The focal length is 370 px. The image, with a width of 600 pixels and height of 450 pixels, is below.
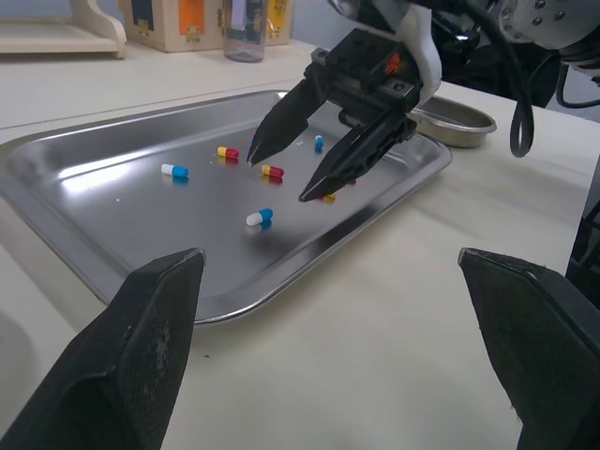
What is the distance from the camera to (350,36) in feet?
0.71

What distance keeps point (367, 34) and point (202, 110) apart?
16.9 cm

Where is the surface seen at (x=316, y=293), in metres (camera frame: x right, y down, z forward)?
(0.006, 0.034, 0.183)

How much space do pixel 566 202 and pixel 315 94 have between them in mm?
243

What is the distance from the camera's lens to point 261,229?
224mm

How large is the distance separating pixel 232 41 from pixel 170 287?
586mm

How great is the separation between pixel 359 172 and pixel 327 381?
0.369 feet

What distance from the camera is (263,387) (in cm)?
13.8

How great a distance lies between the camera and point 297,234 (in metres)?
0.22

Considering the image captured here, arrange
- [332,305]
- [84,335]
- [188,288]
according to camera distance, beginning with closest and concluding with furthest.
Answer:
[84,335]
[188,288]
[332,305]

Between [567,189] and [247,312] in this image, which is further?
[567,189]

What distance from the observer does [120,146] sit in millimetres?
271

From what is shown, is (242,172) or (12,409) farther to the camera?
(242,172)

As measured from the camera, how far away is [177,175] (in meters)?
0.26

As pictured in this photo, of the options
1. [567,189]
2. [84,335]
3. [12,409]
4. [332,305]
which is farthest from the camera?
[567,189]

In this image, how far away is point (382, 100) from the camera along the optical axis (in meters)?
0.21

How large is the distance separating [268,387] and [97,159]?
0.21 metres

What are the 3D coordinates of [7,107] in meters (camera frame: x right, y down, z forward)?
(-0.254, -0.100, 0.308)

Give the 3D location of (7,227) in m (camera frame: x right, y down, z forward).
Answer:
(-0.151, 0.001, 0.184)

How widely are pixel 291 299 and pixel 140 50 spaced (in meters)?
0.56

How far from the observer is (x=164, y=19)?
549 mm

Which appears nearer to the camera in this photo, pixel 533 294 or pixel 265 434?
pixel 533 294

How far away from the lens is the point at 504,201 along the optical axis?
0.30 m
